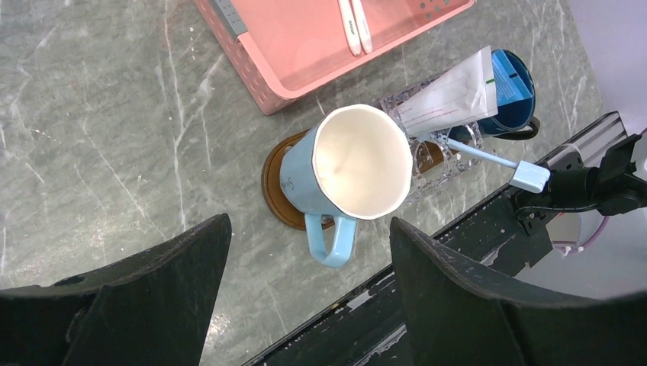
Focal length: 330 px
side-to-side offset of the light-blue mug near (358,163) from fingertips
right by 3.7 cm
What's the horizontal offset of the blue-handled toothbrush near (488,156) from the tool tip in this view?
right by 16.3 cm
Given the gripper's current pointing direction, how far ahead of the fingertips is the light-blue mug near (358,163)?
~11.7 cm
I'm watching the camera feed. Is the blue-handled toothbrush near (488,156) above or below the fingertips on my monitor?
above
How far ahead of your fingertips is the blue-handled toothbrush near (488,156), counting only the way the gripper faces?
~14.0 cm
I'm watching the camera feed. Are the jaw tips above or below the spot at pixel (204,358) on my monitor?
above
